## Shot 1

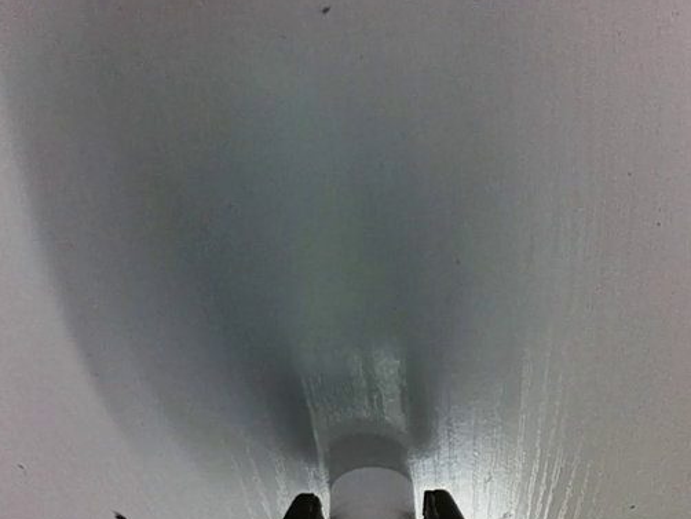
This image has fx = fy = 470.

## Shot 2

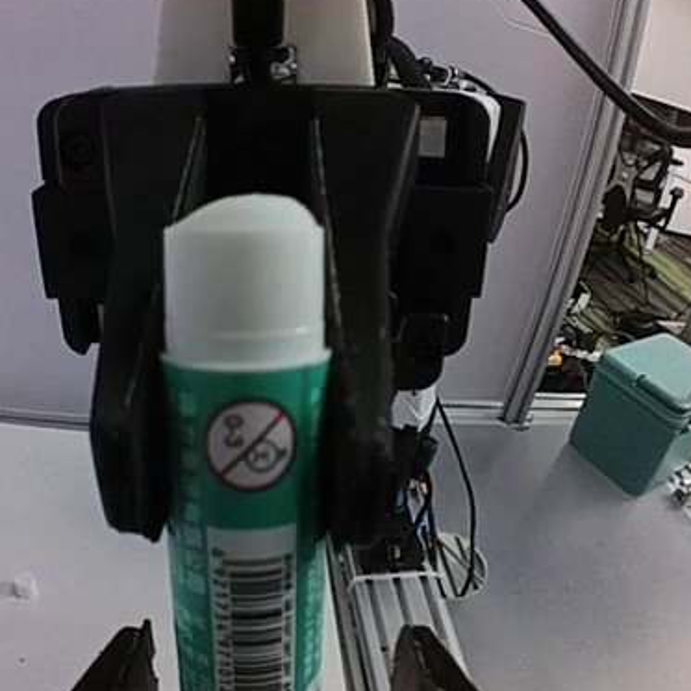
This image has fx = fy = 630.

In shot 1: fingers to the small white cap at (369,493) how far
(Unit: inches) ~0.5 inches
